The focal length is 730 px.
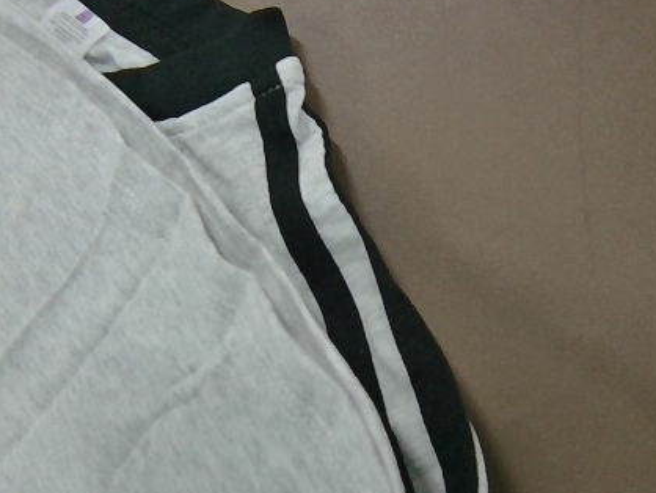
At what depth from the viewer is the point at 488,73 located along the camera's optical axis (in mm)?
222

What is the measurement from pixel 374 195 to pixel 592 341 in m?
0.077

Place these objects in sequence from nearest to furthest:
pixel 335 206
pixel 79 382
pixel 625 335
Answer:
pixel 625 335, pixel 335 206, pixel 79 382

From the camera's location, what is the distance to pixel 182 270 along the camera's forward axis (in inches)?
9.29

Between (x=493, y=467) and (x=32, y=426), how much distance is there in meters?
0.153

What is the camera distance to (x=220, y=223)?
9.18 inches

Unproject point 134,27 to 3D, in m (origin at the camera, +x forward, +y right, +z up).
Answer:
(0.268, -0.070, 0.080)

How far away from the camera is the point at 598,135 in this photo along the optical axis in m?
0.207

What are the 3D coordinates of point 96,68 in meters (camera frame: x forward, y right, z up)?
(0.270, -0.085, 0.065)

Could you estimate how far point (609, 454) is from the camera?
18.9 centimetres

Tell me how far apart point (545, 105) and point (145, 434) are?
15.9cm

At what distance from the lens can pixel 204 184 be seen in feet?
0.779

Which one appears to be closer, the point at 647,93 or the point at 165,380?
the point at 647,93

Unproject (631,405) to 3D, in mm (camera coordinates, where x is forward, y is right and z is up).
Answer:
(190, 81, -42)

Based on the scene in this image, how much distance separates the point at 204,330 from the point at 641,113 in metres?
0.145

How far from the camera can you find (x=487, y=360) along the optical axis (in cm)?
20.4

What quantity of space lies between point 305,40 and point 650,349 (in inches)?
5.72

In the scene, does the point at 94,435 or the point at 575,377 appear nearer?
the point at 575,377

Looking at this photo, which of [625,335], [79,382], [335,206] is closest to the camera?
[625,335]

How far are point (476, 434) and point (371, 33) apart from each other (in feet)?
0.427

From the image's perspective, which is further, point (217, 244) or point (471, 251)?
point (217, 244)

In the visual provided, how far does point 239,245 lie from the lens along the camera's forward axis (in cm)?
22.9

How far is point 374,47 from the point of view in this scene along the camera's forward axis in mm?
236
